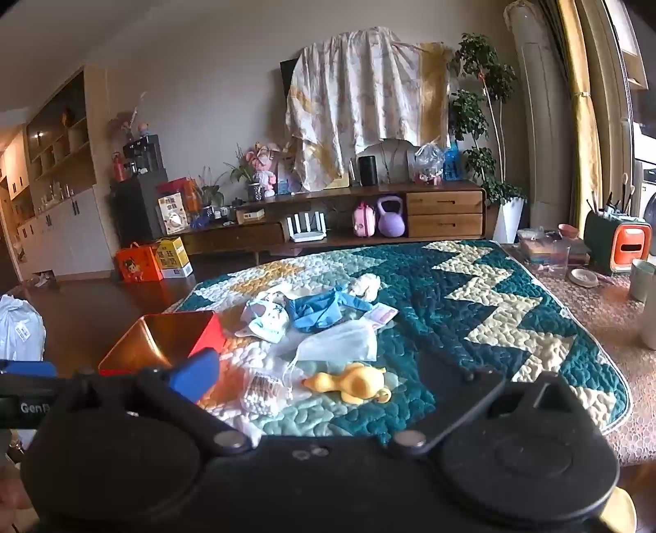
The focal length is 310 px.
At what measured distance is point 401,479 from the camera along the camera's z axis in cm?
4.6

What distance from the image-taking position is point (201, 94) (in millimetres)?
2070

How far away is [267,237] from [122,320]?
4.011 ft

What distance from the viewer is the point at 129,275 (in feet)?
7.89

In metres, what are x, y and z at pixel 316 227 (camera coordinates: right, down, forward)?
(-0.035, -0.384, 2.228)

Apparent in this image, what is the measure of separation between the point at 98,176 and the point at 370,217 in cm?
260.8

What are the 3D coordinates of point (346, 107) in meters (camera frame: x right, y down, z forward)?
(0.172, -1.183, 1.850)

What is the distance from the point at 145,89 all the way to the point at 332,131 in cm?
190.3

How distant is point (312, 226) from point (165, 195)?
1347mm

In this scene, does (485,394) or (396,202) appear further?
(396,202)

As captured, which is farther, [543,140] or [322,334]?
[543,140]

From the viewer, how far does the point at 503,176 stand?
1692 millimetres

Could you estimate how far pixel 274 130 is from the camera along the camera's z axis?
82.85 inches

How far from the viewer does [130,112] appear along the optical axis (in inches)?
84.52

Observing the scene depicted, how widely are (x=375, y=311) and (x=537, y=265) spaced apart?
0.46m

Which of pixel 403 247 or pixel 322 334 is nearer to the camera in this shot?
pixel 322 334

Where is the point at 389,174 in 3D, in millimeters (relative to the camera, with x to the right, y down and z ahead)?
(506, -775, 2123)

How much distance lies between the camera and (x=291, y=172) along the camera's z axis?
220.1 centimetres

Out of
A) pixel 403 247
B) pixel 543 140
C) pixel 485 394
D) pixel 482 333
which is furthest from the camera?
pixel 543 140

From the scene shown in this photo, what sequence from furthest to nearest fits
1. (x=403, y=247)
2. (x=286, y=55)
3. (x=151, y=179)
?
(x=151, y=179) > (x=286, y=55) > (x=403, y=247)

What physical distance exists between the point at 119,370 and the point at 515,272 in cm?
86.6

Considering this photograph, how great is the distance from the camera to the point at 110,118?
2.24 metres

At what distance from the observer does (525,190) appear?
1.71 m
